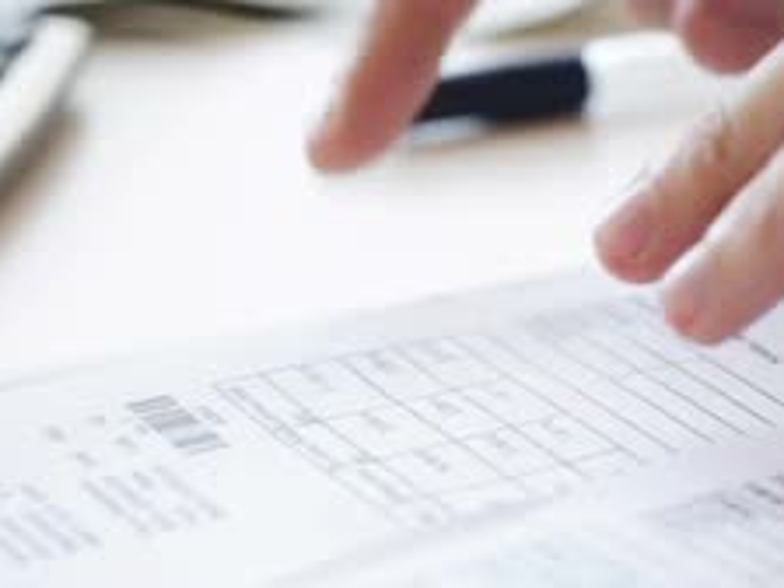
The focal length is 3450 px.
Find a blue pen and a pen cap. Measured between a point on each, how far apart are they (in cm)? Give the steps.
Blue pen: at (565, 82), depth ≈ 85.2 cm
Pen cap: at (512, 92), depth ≈ 84.7 cm
Difference in the image plane ≈ 1.3 cm
Depth difference = 85.2 − 84.7 = 0.5 cm
Straight-line distance = √(difference in the image plane² + depth difference²) = √(1.3² + 0.5²) = 1.4 cm
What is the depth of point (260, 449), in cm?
67.9
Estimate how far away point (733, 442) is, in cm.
68.1
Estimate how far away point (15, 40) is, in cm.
83.8
